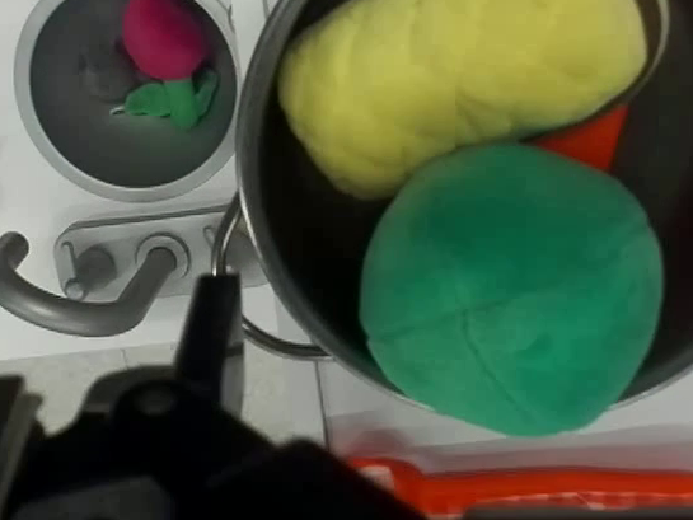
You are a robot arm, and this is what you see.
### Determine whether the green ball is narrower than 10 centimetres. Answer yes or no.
yes

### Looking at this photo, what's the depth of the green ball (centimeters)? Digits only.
16.8

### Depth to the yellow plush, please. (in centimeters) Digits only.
18.5

